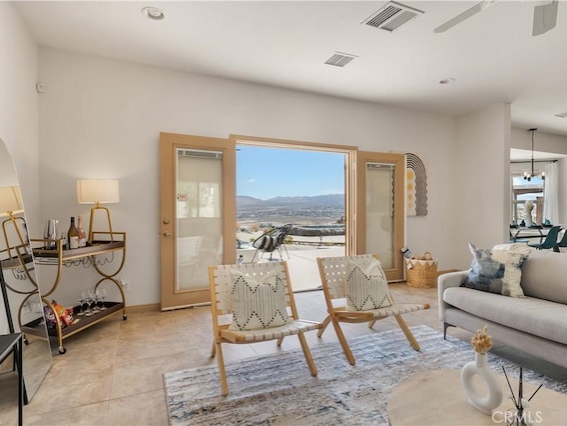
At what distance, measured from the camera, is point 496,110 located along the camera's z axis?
5252 millimetres

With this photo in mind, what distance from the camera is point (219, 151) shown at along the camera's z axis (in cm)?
428

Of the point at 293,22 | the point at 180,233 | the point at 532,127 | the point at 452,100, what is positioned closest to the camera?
the point at 293,22

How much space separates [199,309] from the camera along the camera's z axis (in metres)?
4.04

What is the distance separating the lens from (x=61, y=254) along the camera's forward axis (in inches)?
110

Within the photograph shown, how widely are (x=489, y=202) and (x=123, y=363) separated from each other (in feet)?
17.9

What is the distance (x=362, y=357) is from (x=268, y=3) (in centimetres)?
295

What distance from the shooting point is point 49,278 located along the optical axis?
3624 mm

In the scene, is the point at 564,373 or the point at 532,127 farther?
the point at 532,127

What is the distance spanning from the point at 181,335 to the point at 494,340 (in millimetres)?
2721

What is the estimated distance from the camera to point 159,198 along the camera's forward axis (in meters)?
4.02

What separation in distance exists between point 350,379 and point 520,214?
29.1 ft

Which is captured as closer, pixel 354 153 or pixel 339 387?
pixel 339 387

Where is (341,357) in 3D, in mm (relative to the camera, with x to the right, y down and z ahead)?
(463, 1140, 2668)

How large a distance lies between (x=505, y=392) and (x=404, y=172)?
14.6 ft

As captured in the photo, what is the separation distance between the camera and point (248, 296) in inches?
96.5

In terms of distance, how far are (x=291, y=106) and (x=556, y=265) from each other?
138 inches

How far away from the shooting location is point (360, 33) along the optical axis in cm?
322

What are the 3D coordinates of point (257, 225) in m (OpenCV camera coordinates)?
(-0.69, 0.33, 8.87)

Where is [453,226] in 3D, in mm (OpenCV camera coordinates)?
(3050, 242, 6007)

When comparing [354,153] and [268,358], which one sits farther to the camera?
[354,153]

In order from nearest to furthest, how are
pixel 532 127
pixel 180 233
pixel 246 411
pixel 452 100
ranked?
pixel 246 411 < pixel 180 233 < pixel 452 100 < pixel 532 127

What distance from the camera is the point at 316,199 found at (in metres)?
9.52
